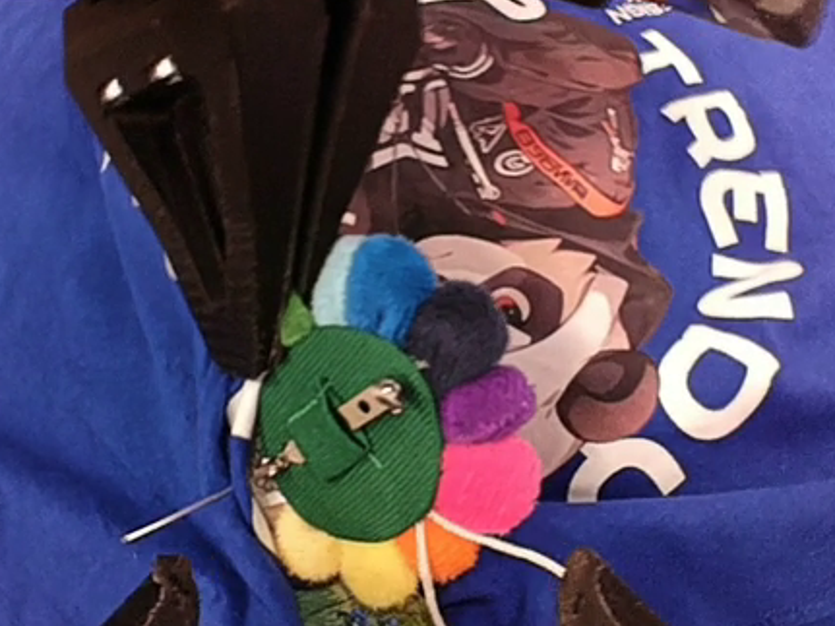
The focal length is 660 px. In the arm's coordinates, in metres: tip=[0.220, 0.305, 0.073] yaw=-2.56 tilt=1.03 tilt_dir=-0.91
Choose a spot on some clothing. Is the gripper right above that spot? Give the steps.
Clothing: at (45, 419)
Where the gripper would land: (393, 597)
Offset right in the picture ≈ -0.095 m
Offset up in the picture ≈ 0.045 m
Picture right, in the arm's axes = (cos(yaw), sin(yaw)) = (cos(-2.56), sin(-2.56)) = (-0.836, -0.549)
Picture up, in the arm's axes = (-sin(yaw), cos(yaw)) = (0.549, -0.836)
Move = offset right · picture right + offset up · picture up = -0.095 · (-0.836, -0.549) + 0.045 · (0.549, -0.836) = (0.104, 0.015) m
Goal = tip + move = (0.220, 0.305) + (0.104, 0.015) = (0.324, 0.320) m
Distance to move = √(0.104² + 0.015²) = 0.105 m
Lined up (within 0.02 m)? 0.105 ≥ 0.02, so no
